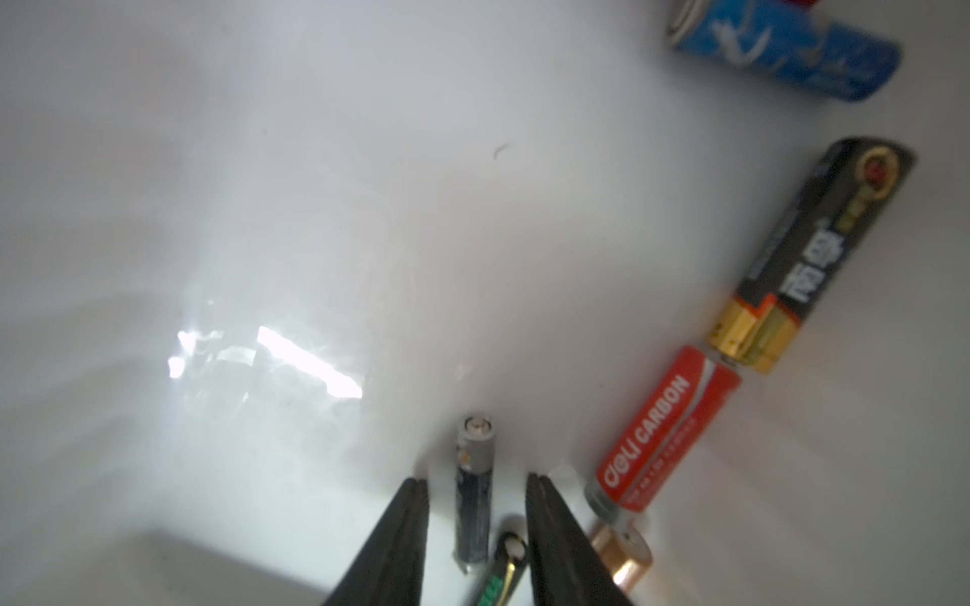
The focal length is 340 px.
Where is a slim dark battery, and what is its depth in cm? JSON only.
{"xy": [473, 498], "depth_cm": 9.0}
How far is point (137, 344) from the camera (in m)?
0.08
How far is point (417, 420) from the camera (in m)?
0.09
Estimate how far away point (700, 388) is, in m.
0.08
